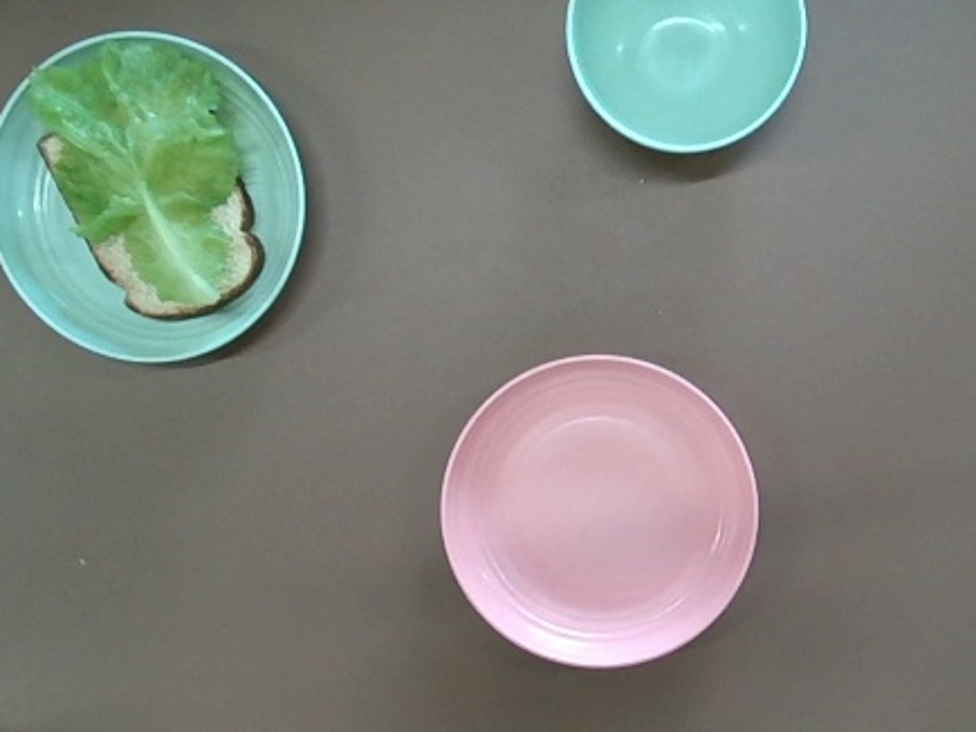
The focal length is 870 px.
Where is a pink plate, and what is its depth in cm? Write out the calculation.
Pixel: (600, 486)
Edge pixels: (443, 511), (757, 511)
Size in pixels = 757 - 443 = 314 px
Physical size ≈ 19.7 cm
Depth = focal length × physical size / size in pixels = 870 × 19.7 / 314 = 54.6 cm
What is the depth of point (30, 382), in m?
0.569
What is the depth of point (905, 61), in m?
0.536
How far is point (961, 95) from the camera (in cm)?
53.7
